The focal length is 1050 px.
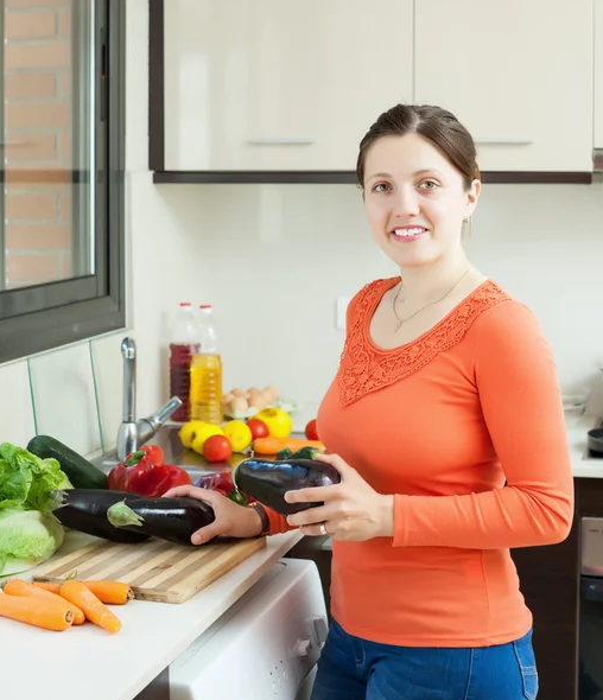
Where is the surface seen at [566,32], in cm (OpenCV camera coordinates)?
(63, -76, 251)

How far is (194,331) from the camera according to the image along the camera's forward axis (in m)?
2.82

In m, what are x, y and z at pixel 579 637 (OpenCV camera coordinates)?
(0.61, 0.63, 2.32)

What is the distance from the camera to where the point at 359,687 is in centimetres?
154

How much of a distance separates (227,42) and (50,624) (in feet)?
5.60

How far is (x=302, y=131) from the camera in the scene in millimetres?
2608

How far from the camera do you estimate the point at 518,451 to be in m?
1.34

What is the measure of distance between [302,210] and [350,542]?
1616mm

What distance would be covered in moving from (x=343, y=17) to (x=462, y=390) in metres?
1.45

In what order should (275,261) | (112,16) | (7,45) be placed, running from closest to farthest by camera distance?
(7,45) → (112,16) → (275,261)

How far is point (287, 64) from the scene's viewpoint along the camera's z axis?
8.52 feet

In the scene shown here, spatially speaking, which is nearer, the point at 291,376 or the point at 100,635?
the point at 100,635

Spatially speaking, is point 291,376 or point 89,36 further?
point 291,376

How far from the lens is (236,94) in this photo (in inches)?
103

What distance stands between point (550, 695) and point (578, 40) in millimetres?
1516

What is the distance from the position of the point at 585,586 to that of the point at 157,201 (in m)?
1.41

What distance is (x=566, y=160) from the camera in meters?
2.54

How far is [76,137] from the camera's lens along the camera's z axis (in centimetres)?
244

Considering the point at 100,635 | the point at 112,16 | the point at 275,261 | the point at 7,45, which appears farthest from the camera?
the point at 275,261

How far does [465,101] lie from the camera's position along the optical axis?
8.36ft

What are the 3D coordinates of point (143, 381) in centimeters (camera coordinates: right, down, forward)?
(-40, 8, 269)

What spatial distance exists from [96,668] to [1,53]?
1341mm

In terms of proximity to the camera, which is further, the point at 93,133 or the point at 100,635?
the point at 93,133
